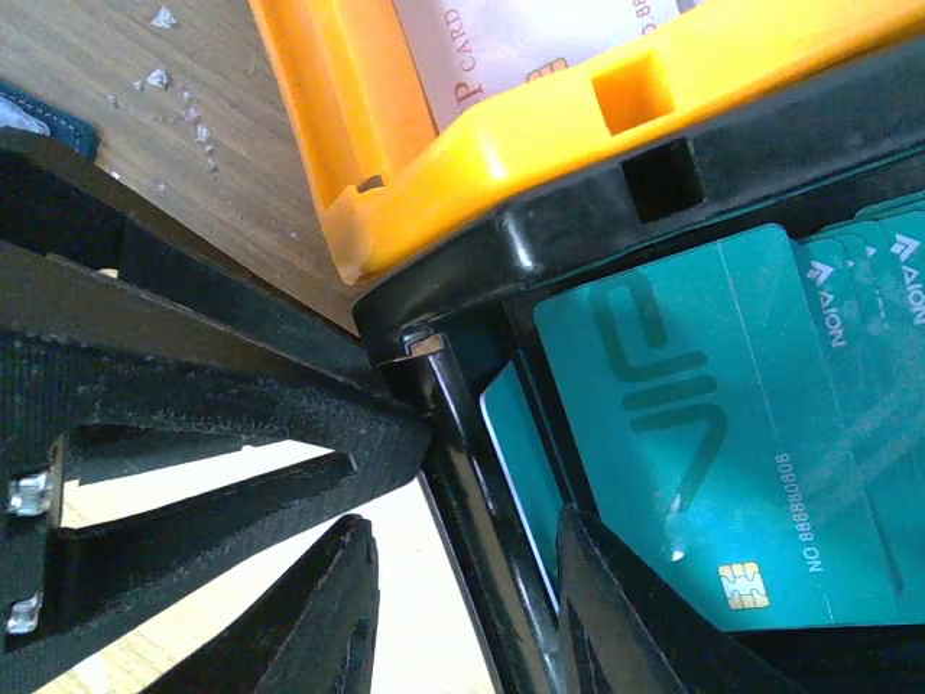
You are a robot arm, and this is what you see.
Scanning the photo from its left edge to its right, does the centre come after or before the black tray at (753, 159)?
before
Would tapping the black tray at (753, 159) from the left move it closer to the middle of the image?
no
